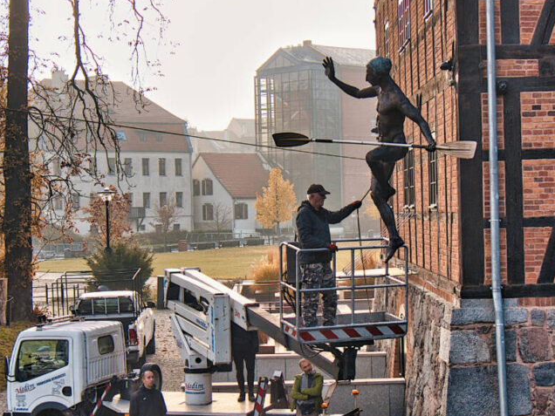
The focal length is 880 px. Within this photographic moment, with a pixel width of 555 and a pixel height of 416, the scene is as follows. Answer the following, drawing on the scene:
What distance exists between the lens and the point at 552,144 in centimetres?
1084

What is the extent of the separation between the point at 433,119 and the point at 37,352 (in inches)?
290

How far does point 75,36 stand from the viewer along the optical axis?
26872 millimetres

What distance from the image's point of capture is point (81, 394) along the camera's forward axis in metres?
14.2

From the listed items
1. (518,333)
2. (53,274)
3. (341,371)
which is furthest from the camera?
(53,274)

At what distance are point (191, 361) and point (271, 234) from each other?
199 ft

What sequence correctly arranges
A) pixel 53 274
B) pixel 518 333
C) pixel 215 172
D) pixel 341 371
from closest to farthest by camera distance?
pixel 518 333 < pixel 341 371 < pixel 53 274 < pixel 215 172

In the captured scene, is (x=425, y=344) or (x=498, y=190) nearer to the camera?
(x=498, y=190)

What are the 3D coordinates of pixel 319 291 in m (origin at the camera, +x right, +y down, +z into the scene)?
(0.58, 1.14, 11.95)

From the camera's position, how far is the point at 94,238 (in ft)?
174

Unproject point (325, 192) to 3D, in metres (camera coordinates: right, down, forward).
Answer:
(0.66, -0.22, 12.23)

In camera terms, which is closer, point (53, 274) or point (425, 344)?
point (425, 344)

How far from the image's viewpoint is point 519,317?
10671 millimetres

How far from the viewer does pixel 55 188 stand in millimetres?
25983

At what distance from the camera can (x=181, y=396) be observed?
14.6m

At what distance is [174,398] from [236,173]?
209ft

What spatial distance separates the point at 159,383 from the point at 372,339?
422 centimetres

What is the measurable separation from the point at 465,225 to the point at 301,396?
3754 millimetres

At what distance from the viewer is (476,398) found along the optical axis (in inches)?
418

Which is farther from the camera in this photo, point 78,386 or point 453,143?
point 78,386

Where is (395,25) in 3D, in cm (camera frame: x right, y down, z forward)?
(233, -358, 1734)

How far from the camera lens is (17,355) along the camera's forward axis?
14375mm

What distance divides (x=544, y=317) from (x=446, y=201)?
82.0 inches
